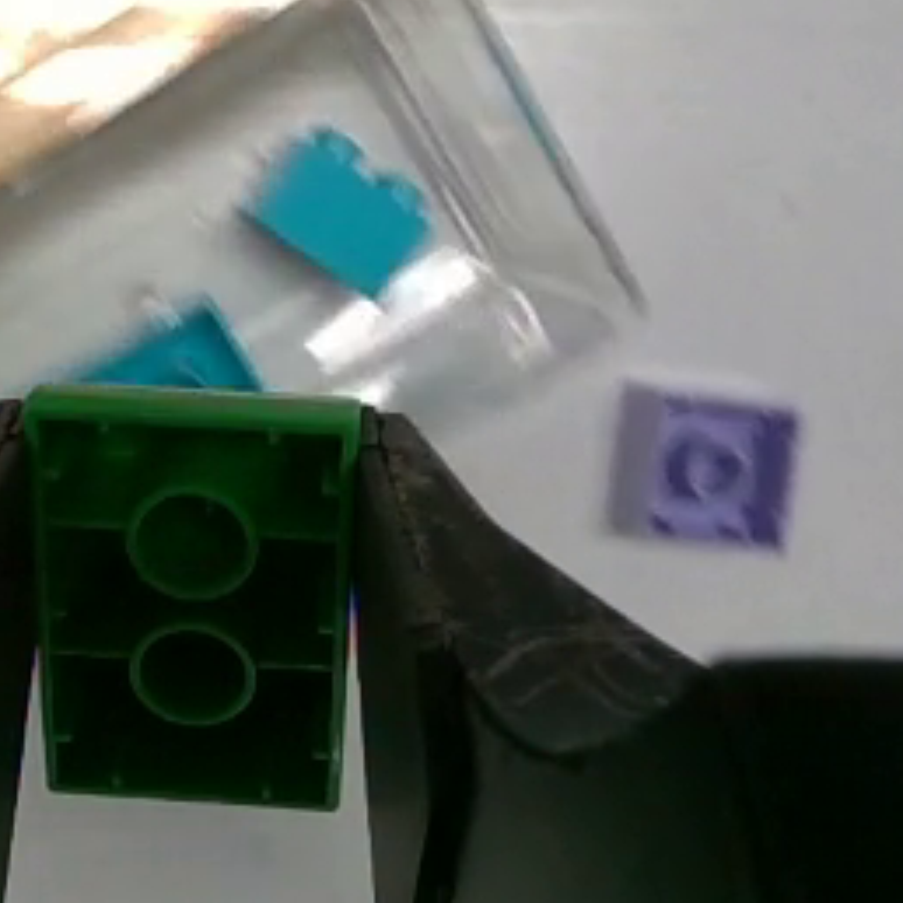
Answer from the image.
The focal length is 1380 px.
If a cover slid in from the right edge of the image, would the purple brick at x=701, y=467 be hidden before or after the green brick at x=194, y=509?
before

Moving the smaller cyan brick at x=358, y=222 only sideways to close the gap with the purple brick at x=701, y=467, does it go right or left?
right

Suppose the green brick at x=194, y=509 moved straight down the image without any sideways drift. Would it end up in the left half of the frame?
yes

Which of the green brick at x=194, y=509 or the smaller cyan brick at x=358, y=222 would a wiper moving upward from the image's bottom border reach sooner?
the green brick

